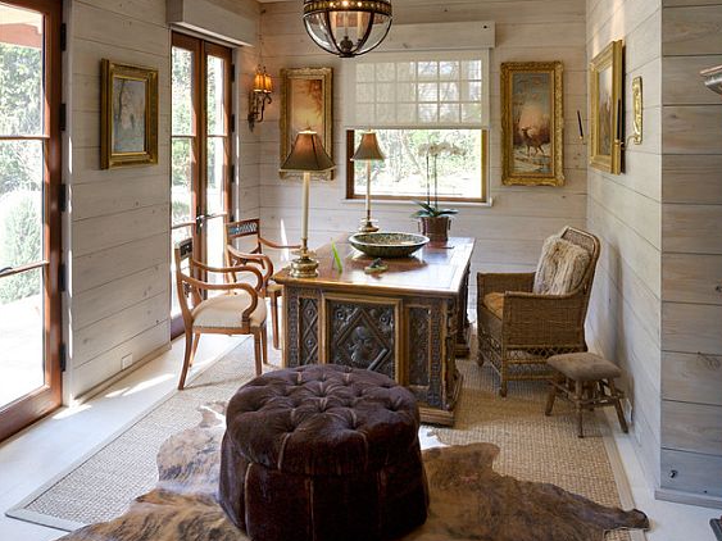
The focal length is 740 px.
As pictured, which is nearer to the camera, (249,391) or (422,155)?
(249,391)

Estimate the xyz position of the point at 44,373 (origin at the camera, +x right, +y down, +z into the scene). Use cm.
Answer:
(-171, 56, 387)

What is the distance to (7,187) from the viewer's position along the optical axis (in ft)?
11.3

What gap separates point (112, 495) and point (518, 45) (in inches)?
186

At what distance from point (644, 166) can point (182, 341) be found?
333cm

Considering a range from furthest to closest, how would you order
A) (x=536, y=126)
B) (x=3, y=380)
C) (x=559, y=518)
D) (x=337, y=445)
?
(x=536, y=126) → (x=3, y=380) → (x=559, y=518) → (x=337, y=445)

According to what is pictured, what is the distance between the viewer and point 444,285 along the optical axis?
3.81 meters

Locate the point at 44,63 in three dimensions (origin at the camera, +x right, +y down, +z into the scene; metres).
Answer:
(-1.65, -1.08, 3.66)

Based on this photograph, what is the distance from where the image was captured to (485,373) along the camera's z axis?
4800 millimetres

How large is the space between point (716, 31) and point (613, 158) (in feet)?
4.14

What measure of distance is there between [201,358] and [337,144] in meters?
2.50

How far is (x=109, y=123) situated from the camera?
409 centimetres

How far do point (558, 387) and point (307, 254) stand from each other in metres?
1.50

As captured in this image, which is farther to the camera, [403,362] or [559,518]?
[403,362]

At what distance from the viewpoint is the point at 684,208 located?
3.11m

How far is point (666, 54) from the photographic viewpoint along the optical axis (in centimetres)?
308

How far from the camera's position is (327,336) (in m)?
3.94

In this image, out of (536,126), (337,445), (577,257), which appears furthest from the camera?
(536,126)

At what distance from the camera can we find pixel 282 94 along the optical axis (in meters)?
6.50

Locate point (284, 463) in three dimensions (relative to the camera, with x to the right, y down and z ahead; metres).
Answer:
(-0.26, 0.65, 2.52)

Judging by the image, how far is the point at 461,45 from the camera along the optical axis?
20.0ft

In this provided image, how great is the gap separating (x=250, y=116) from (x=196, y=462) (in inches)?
147

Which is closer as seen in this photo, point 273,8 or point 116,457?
point 116,457
